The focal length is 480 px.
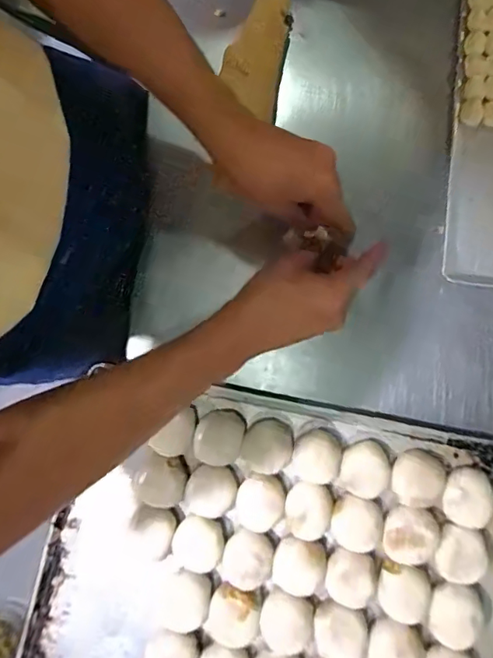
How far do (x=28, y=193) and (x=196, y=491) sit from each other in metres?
0.350

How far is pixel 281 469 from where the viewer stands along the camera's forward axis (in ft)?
1.800

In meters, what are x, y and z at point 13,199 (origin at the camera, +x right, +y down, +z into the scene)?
(-0.159, -0.093, 0.336)

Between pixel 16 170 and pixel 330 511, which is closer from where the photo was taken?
pixel 16 170

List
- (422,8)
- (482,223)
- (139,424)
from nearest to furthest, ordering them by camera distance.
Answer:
(139,424)
(482,223)
(422,8)

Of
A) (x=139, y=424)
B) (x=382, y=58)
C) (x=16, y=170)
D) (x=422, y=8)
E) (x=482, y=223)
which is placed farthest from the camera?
(x=382, y=58)

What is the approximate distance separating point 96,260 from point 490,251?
0.451 metres

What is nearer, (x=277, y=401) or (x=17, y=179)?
(x=17, y=179)

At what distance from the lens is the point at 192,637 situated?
0.572 m

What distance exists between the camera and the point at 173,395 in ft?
1.428

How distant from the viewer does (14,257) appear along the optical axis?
35.7 centimetres

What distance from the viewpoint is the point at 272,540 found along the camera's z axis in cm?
56.6

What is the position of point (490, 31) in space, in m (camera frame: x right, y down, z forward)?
(0.299, -0.359, 0.493)

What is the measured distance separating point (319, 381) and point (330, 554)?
0.161 m

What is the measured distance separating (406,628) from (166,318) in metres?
0.379

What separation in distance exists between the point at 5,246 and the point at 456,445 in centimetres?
45.9

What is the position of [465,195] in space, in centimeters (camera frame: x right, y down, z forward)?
(25.7, -15.7, 52.4)

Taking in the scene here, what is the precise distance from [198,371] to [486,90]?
0.450m

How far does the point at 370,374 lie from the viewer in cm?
54.8

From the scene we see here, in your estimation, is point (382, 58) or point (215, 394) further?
point (382, 58)

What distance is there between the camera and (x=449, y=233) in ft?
1.718

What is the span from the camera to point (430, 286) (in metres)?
0.532

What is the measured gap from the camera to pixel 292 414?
551mm
